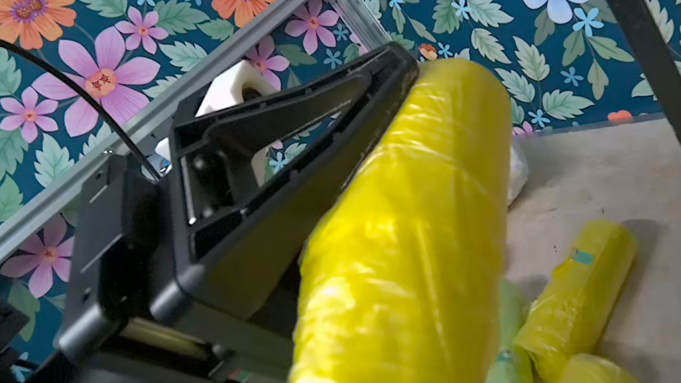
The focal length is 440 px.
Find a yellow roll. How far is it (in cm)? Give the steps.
Pixel: (572, 307)
Endpoints: (539, 375), (615, 224)
Span in the image = √((615 − 539)² + (375 − 224)²) = 169 px
True span ≈ 13.9 cm
Depth = focal length × true span ÷ span in the image = 440 × 13.9 ÷ 169 = 36.2 cm
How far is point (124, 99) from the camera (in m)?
0.644
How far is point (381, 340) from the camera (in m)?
0.073
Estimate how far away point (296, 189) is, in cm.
9.2
